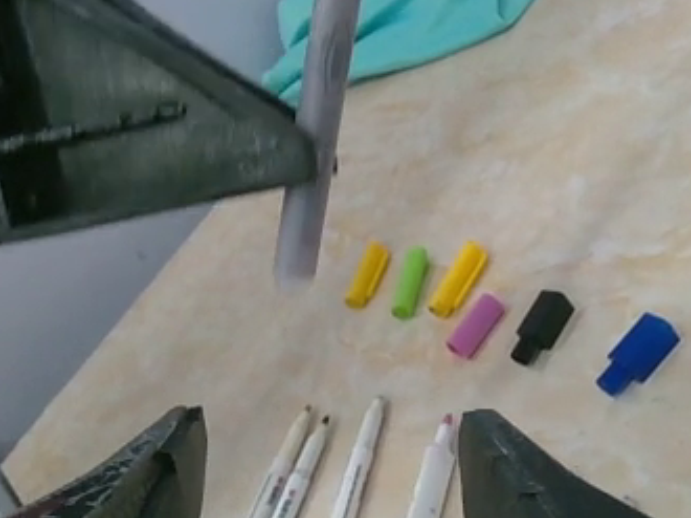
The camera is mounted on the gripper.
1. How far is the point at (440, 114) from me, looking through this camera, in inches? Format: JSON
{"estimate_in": 22}
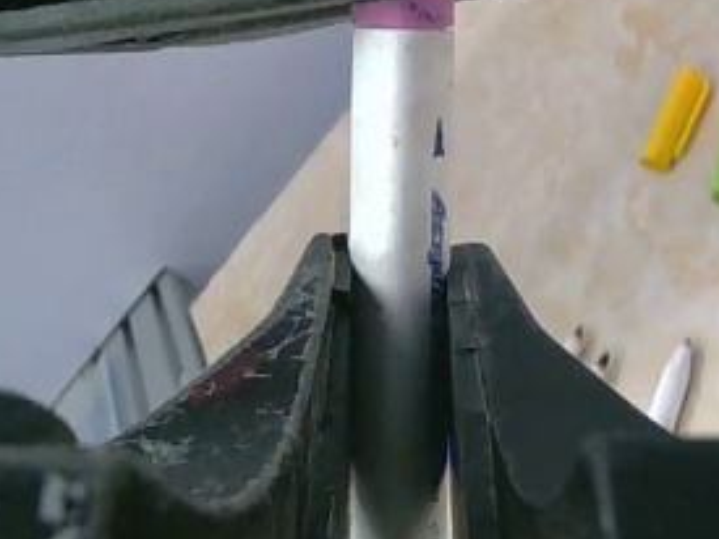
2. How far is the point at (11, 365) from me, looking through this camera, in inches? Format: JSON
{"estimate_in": 27}
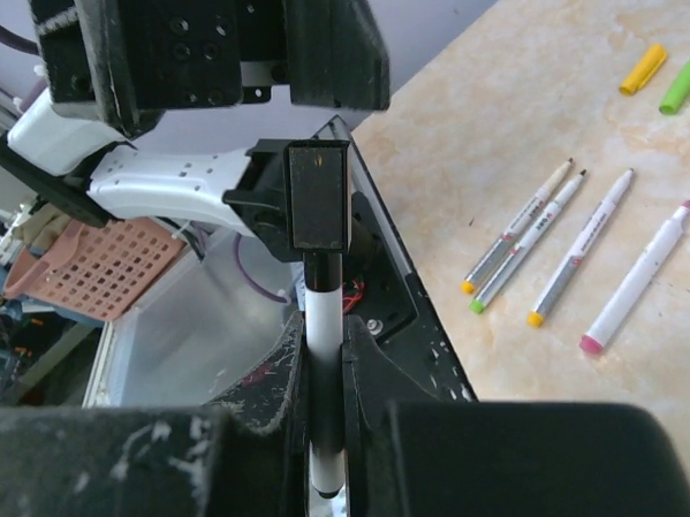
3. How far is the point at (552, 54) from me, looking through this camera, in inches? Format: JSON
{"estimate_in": 17}
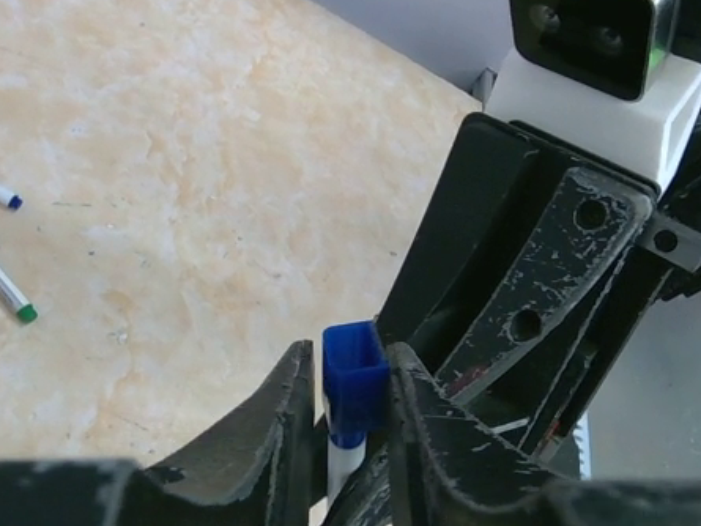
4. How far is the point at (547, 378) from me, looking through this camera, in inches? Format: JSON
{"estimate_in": 7}
